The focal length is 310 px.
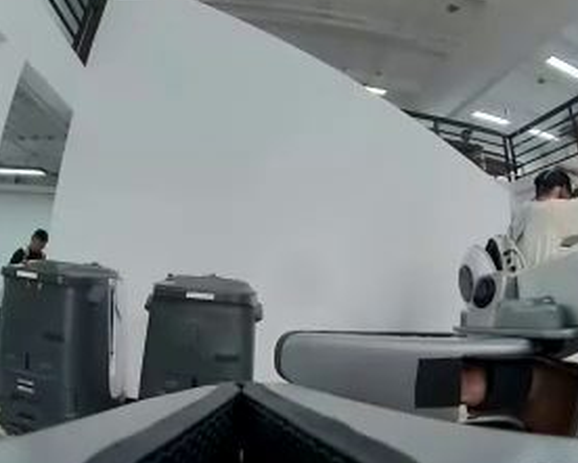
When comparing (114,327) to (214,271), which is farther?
(214,271)

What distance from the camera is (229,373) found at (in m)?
1.39

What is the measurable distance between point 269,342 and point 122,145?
6.047 ft

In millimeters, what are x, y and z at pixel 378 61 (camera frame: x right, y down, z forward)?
(2076, -3767, 6626)

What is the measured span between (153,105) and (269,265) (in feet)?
5.05

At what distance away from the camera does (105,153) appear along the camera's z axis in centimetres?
212.3

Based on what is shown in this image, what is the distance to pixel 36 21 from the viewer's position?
143.0 cm

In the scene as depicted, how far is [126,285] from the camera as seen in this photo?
2.01 meters

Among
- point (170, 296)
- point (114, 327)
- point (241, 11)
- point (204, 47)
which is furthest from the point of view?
point (241, 11)

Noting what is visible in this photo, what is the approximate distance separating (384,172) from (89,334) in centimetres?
234.6

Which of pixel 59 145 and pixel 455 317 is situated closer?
pixel 455 317

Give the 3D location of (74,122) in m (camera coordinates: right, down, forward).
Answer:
(-1.705, -0.901, 2.112)

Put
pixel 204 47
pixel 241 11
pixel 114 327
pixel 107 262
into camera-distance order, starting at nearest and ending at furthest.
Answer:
pixel 114 327 < pixel 107 262 < pixel 204 47 < pixel 241 11

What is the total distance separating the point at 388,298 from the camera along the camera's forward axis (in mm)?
2388

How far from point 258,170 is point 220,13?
1566 mm

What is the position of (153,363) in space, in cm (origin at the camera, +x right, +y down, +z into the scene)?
(-62.5, 63.5, 134.1)

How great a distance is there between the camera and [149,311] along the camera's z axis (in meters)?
1.40

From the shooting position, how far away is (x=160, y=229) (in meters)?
2.12

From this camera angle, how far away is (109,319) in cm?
152.6

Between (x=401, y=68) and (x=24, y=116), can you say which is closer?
(x=24, y=116)

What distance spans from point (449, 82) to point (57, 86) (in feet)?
23.96

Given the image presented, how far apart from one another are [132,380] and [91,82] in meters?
2.41

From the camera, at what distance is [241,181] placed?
2.29 metres
